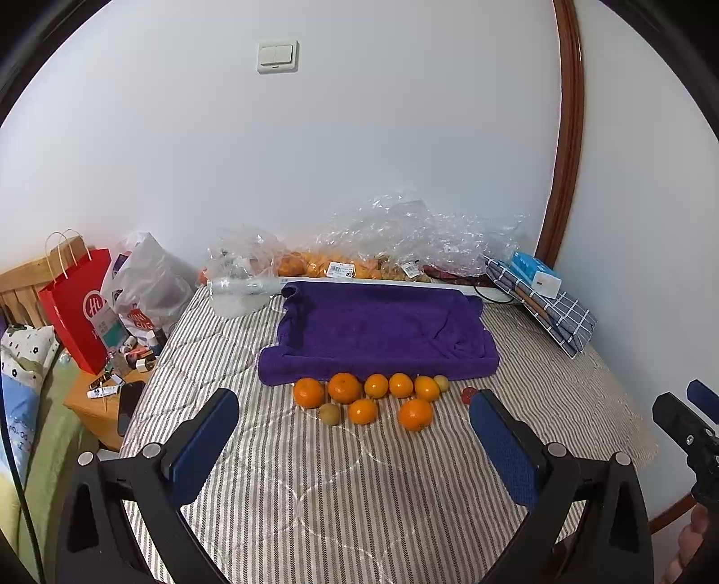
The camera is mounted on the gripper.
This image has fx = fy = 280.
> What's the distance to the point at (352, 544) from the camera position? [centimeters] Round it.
20cm
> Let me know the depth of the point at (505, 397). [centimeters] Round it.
37cm
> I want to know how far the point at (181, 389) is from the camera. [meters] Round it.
0.34m
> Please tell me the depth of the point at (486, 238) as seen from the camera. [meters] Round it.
0.65m
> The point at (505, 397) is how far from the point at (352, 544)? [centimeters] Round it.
30cm
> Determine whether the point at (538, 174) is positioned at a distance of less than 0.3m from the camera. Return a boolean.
false
